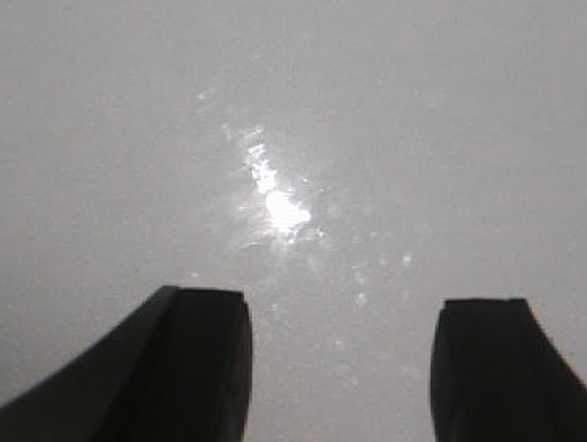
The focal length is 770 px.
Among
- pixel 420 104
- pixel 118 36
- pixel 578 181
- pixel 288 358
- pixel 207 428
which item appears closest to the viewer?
pixel 207 428

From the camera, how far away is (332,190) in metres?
0.359

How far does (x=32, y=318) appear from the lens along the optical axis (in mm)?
337

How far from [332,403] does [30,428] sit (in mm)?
237

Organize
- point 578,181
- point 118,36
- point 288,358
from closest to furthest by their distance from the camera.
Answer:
point 288,358
point 578,181
point 118,36

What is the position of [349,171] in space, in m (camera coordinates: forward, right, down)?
(0.364, 0.027, -0.023)

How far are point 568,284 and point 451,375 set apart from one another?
0.822ft

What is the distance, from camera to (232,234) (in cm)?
35.1

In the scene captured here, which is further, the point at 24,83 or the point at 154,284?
the point at 24,83

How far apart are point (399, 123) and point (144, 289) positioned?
144mm

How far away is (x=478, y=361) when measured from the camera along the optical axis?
0.323ft

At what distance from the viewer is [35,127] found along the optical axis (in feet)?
1.271

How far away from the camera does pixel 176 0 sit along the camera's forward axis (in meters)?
0.425

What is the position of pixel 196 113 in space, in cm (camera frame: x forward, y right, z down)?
(38.6, -4.8, -5.4)

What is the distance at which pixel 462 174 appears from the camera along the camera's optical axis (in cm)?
35.9

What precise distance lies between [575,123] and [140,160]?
21.4cm

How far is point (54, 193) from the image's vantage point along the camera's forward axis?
36.8cm

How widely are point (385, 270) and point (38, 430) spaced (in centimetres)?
26.3

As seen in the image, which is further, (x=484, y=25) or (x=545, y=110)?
(x=484, y=25)

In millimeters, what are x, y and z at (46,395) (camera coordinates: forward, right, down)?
(89, -27, 19)

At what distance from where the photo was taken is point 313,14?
41.5cm

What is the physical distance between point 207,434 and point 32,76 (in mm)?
352

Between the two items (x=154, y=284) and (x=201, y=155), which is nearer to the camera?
(x=154, y=284)
